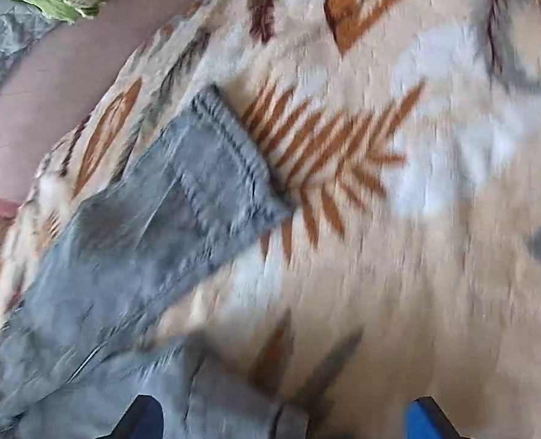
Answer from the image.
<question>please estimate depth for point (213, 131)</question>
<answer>30.0 cm.</answer>
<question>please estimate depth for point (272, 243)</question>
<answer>23.7 cm.</answer>
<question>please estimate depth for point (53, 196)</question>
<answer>51.4 cm.</answer>
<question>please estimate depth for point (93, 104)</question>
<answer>58.1 cm.</answer>
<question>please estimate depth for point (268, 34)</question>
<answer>32.1 cm.</answer>
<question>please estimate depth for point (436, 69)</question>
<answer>21.0 cm.</answer>
